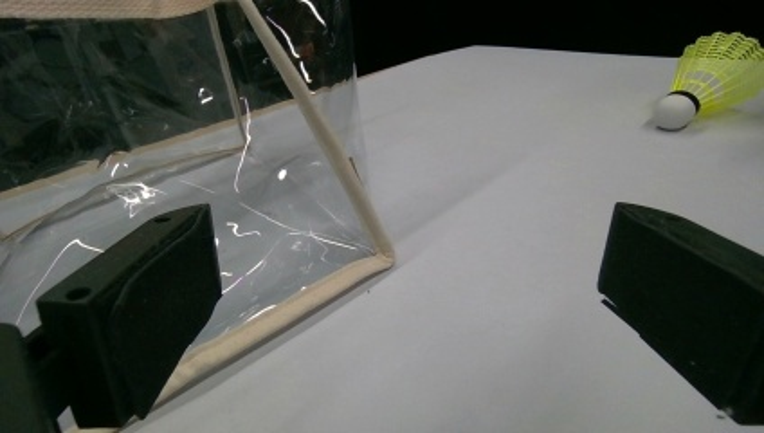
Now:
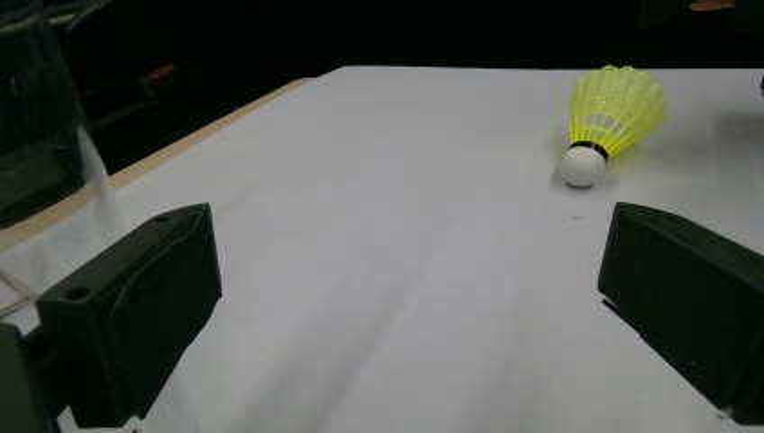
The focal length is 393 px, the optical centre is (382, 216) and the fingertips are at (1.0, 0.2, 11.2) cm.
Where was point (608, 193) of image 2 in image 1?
[693, 137]
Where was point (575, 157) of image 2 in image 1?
[668, 103]
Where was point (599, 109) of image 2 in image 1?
[700, 66]
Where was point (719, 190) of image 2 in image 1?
out of view
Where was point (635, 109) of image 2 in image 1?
[735, 68]
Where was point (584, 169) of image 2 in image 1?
[674, 114]
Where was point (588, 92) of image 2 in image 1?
[694, 53]
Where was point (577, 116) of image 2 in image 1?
[680, 71]
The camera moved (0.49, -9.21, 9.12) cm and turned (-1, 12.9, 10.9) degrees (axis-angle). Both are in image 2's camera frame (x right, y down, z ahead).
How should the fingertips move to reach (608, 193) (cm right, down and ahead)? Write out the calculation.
In image 1: (693, 137)
Lens distortion: small
Corrected for the turn = (693, 137) rotated by (1, -12.9, -10.9) degrees = (553, 98)
Disparity in y = 98 − 193 = -95 px
Pixels from centre = 98 − 216 = -118 px
Depth = (focal length × move down − pixels from centre × move ahead) / disparity = (393 × (-9.21) − (-118) × 9.12) / (-95) = (-3619.53 − (-1076.16)) / (-95) = -2543.37 / (-95) = 26.8 cm
Right of the camera ≈ 15.6 cm
Down from the camera ≈ -1.6 cm
From the fingertips = (right, down, depth) − fingertips = (15.6, -1.6, 26.8) − (1.0, 0.2, 11.2) = (14.6, -1.8, 15.6) cm
Would closing now pinch that exact spot? no
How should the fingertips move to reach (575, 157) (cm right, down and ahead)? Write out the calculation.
In image 1: (668, 103)
Lens distortion: small
Corrected for the turn = (668, 103) rotated by (1, -12.9, -10.9) degrees = (529, 70)
Disparity in y = 70 − 157 = -87 px
Pixels from centre = 70 − 216 = -146 px
Depth = (focal length × move down − pixels from centre × move ahead) / disparity = (393 × (-9.21) − (-146) × 9.12) / (-87) = (-3619.53 − (-1331.52)) / (-87) = -2288.01 / (-87) = 26.3 cm
Right of the camera = (x − centre x) × depth / focal length = (575 − 382) × 26.3 / 393 = 12.9 cm
Down from the camera = (y − centre y) × depth / focal length = (157 − 216) × 26.3 / 393 = -3.9 cm
From the fingertips = (right, down, depth) − fingertips = (12.9, -3.9, 26.3) − (1.0, 0.2, 11.2) = (11.9, -4.1, 15.1) cm
Would closing now pinch that exact spot? no
